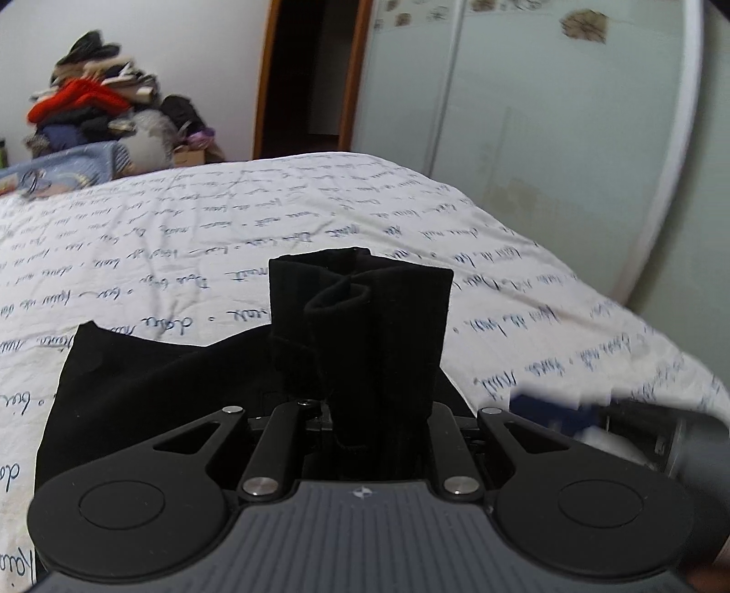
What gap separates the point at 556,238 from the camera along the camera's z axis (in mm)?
674

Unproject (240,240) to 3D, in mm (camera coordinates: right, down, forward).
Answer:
(-146, -76, 387)

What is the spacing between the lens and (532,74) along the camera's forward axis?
2.012 ft

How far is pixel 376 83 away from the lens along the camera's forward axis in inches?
53.55

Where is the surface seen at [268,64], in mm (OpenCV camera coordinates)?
(-733, -1873, 2126)

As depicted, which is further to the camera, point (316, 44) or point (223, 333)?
point (316, 44)

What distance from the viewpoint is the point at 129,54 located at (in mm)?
1560

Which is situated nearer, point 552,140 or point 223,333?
point 223,333

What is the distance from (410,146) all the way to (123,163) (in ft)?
3.615

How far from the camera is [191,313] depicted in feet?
0.891

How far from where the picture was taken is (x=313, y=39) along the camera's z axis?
3167 mm

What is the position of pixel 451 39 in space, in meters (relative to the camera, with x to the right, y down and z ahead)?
(0.285, -0.846, 0.825)

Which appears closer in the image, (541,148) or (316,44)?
(541,148)

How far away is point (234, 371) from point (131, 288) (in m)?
0.175

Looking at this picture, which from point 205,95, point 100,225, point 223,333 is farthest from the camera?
point 205,95

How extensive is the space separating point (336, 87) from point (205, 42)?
2.073 m

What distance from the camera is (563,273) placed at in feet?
1.321

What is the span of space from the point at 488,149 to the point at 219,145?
2.282 m

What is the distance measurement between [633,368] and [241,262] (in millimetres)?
435

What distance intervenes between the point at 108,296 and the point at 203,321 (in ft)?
0.385

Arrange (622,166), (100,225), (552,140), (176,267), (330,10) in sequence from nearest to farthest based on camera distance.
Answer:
(176,267)
(100,225)
(622,166)
(552,140)
(330,10)

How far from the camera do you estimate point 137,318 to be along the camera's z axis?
0.253 metres

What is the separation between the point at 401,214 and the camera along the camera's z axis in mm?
491
